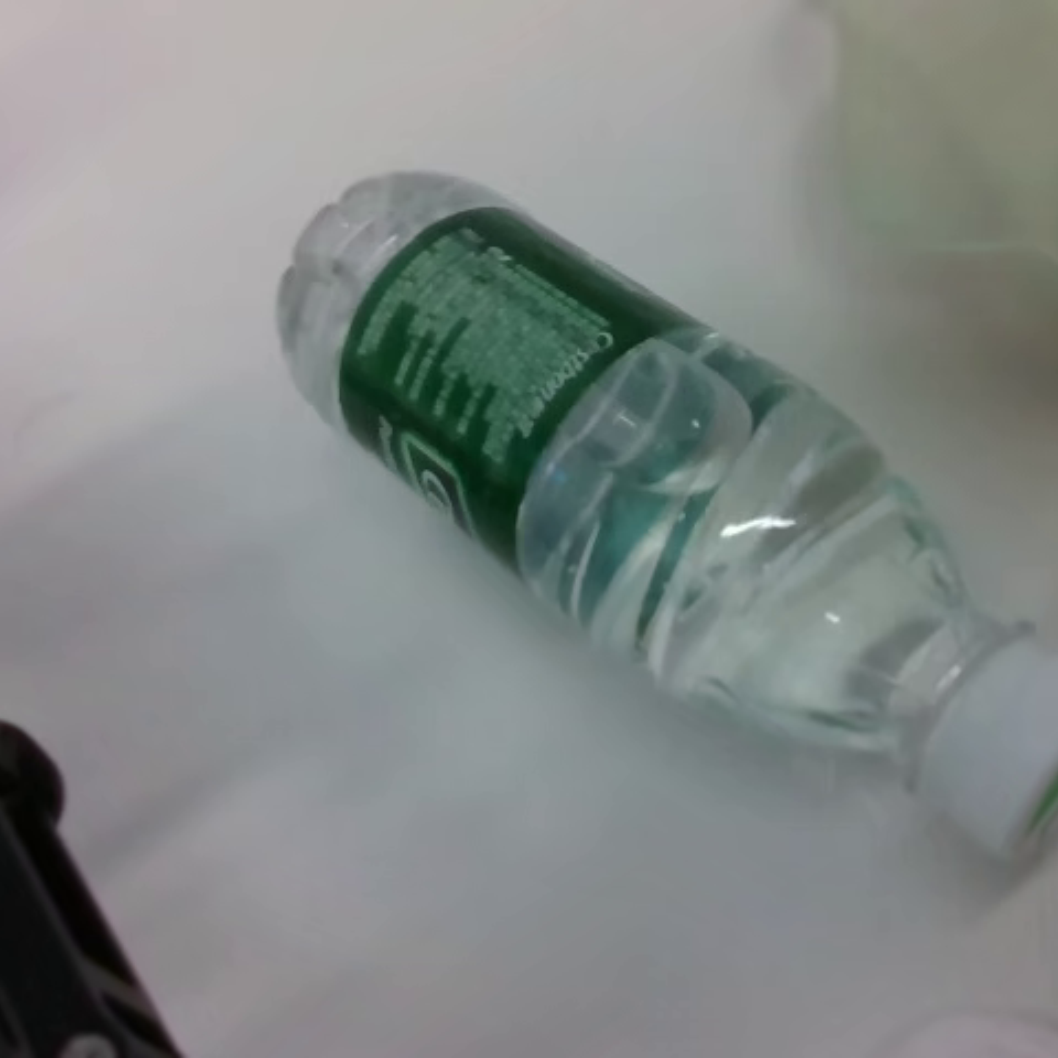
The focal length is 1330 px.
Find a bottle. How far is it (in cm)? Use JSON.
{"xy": [664, 483], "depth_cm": 21.8}
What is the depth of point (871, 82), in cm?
27.0
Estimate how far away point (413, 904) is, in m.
0.25
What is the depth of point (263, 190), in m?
0.36
